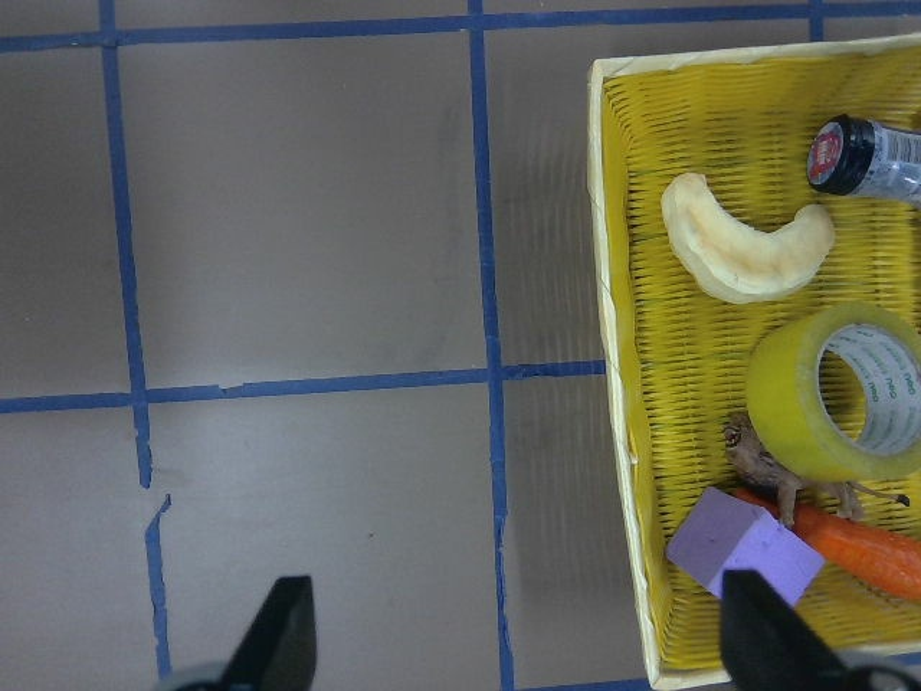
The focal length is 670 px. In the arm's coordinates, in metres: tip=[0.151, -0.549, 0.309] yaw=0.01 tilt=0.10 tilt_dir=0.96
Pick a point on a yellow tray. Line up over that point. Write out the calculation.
Yellow tray: pixel (622, 360)
Where the gripper would land: (459, 422)
Gap right in the picture: about 0.097 m
Gap up in the picture: about 0.043 m
Picture right, in the arm's axes = (cos(yaw), sin(yaw)) = (cos(0.01), sin(0.01)) = (1.000, 0.010)
Picture up, in the arm's axes = (-sin(yaw), cos(yaw)) = (-0.010, 1.000)
Move = gap right * picture right + gap up * picture up = 0.097 * (1.000, 0.010) + 0.043 * (-0.010, 1.000) = (0.097, 0.044) m
Target = tip + move = (0.151, -0.549) + (0.097, 0.044) = (0.248, -0.505) m
Length of the move = sqrt(0.097^2 + 0.044^2) = 0.107 m
Already lined up (within 0.02 m)? 0.107 >= 0.02, so no
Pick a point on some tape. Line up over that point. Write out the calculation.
Tape: pixel (785, 406)
Where the gripper would land: (459, 422)
Gap right in the picture: about 0.195 m
Gap up in the picture: about 0.012 m
Picture right, in the arm's axes = (cos(yaw), sin(yaw)) = (cos(0.01), sin(0.01)) = (1.000, 0.010)
Picture up, in the arm's axes = (-sin(yaw), cos(yaw)) = (-0.010, 1.000)
Move = gap right * picture right + gap up * picture up = 0.195 * (1.000, 0.010) + 0.012 * (-0.010, 1.000) = (0.195, 0.014) m
Target = tip + move = (0.151, -0.549) + (0.195, 0.014) = (0.346, -0.535) m
Length of the move = sqrt(0.195^2 + 0.014^2) = 0.196 m
Already lined up (within 0.02 m)? 0.196 >= 0.02, so no
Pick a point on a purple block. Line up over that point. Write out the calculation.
Purple block: pixel (744, 543)
Where the gripper would land: (459, 422)
Gap right in the picture: about 0.169 m
Gap up in the picture: about -0.071 m
Picture right, in the arm's axes = (cos(yaw), sin(yaw)) = (cos(0.01), sin(0.01)) = (1.000, 0.010)
Picture up, in the arm's axes = (-sin(yaw), cos(yaw)) = (-0.010, 1.000)
Move = gap right * picture right + gap up * picture up = 0.169 * (1.000, 0.010) + (-0.071) * (-0.010, 1.000) = (0.170, -0.069) m
Target = tip + move = (0.151, -0.549) + (0.170, -0.069) = (0.321, -0.618) m
Length of the move = sqrt(0.170^2 + (-0.069)^2) = 0.183 m
Already lined up (within 0.02 m)? 0.183 >= 0.02, so no
